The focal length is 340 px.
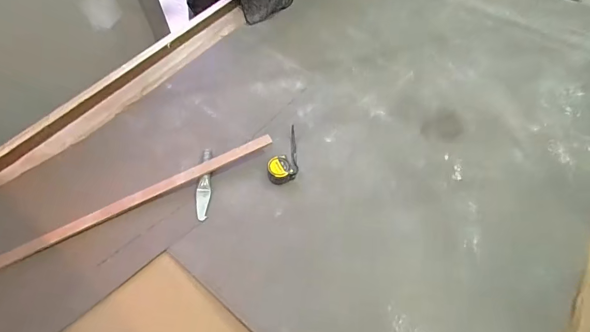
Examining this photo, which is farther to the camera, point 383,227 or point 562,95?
point 562,95

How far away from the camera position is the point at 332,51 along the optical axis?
1.23 metres

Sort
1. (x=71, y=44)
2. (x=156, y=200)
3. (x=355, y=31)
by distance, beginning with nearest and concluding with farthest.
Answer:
(x=156, y=200) → (x=355, y=31) → (x=71, y=44)

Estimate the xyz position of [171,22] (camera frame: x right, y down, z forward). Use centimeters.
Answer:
(-67.1, -78.0, 180.6)

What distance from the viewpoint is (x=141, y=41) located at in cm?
158.3

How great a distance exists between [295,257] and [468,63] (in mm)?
816

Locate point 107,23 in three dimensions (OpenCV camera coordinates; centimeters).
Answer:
(-82.9, -63.3, 146.6)

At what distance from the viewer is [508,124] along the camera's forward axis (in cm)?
98.6

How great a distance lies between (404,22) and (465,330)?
989 mm

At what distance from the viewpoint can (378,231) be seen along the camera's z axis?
78.5 centimetres

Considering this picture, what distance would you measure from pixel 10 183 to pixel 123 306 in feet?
1.81

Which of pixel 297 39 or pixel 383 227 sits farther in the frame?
pixel 297 39

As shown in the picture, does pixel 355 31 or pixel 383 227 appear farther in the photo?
pixel 355 31

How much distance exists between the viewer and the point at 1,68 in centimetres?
124.9

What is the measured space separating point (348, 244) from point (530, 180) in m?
0.55

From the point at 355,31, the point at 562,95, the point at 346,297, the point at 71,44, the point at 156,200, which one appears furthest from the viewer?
the point at 71,44

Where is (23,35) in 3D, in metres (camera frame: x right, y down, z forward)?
(-1.061, -0.509, 1.285)

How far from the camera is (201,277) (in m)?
0.76

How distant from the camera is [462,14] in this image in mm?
1115

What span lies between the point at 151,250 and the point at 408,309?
598mm

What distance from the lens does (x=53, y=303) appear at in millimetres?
762

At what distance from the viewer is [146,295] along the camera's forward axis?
31.26 inches

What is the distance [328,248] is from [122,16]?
1399 millimetres
